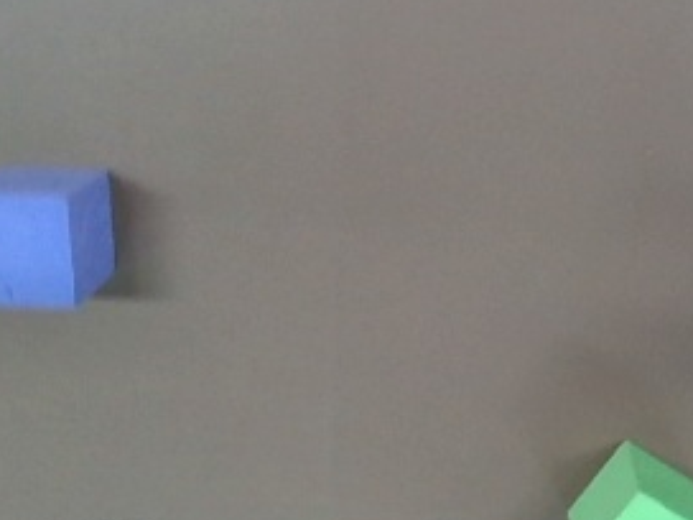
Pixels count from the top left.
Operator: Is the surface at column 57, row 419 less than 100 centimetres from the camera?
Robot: yes
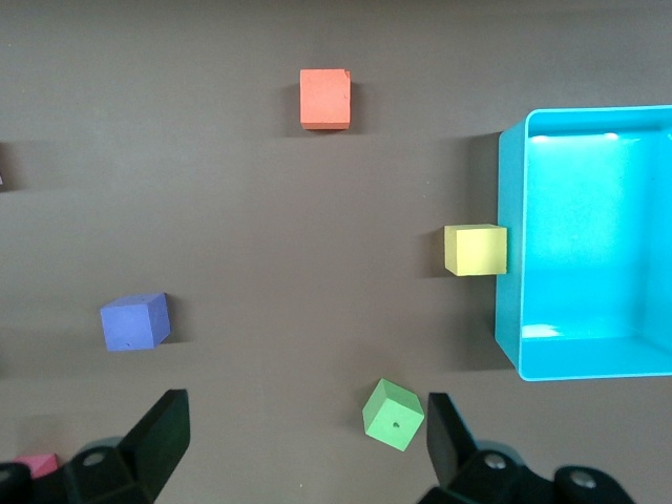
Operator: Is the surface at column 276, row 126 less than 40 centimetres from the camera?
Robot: no
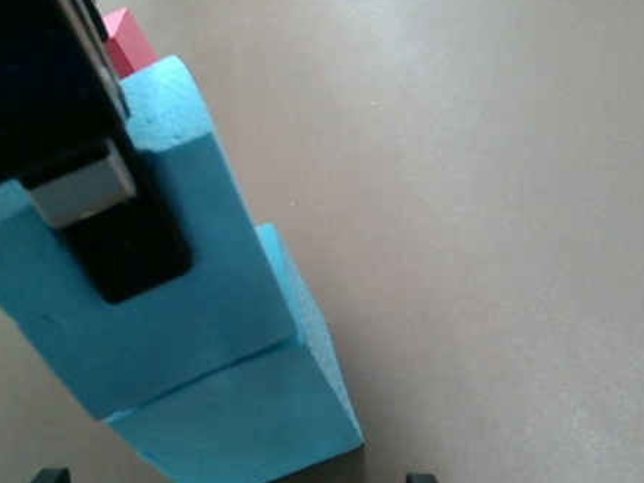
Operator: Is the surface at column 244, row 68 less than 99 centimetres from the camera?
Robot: yes
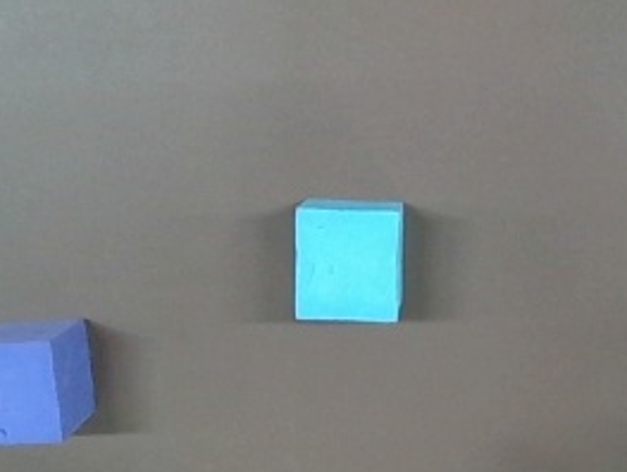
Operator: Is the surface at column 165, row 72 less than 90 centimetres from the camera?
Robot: yes
